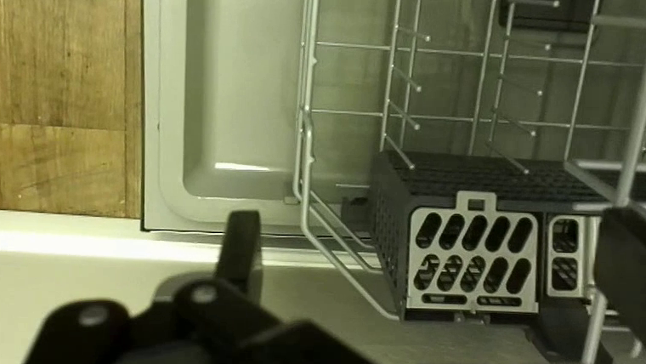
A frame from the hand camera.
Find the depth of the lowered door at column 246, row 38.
22 inches

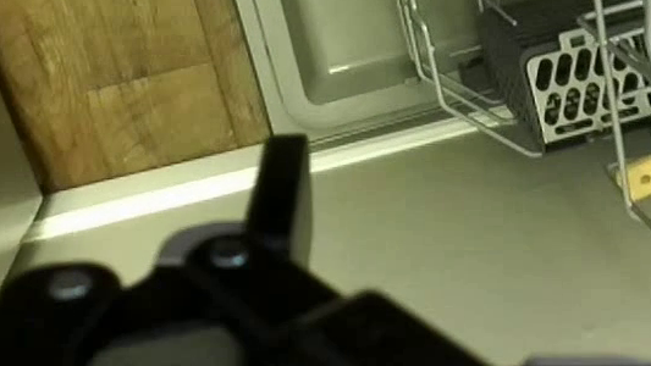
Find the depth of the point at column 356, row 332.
4 inches

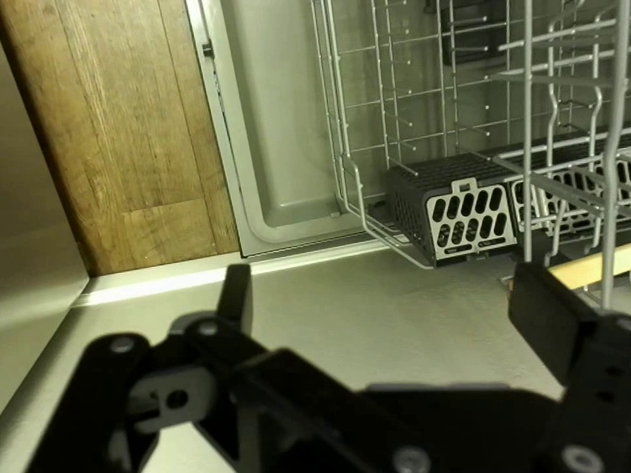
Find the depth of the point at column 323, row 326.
24 inches

